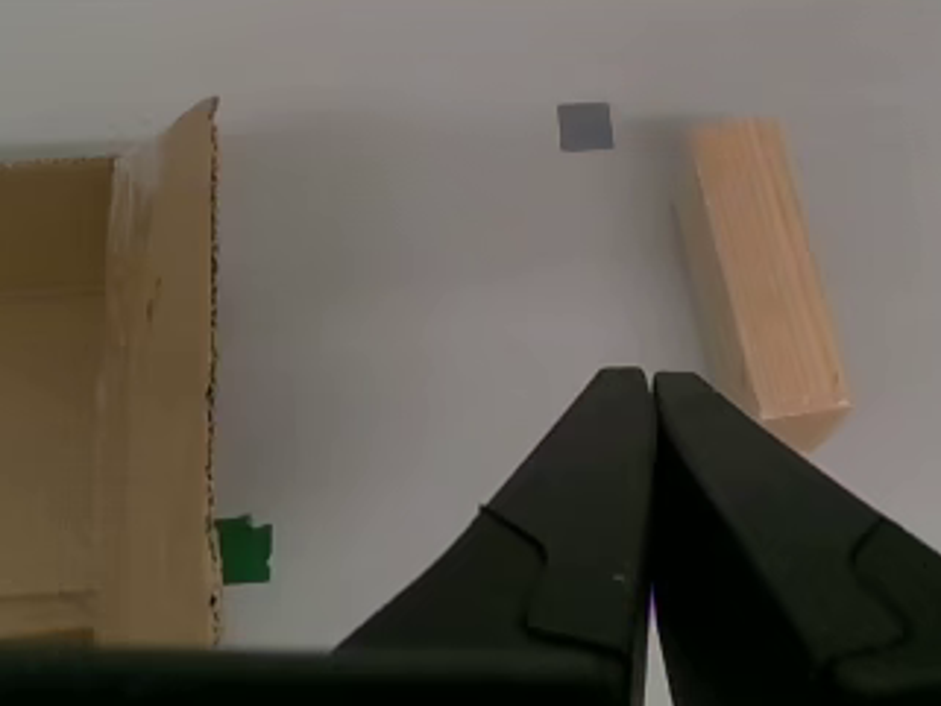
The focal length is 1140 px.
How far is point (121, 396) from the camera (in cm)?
35.3
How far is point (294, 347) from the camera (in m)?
0.47
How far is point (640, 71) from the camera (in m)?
0.54
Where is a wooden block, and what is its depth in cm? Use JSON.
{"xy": [766, 320], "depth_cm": 41.9}
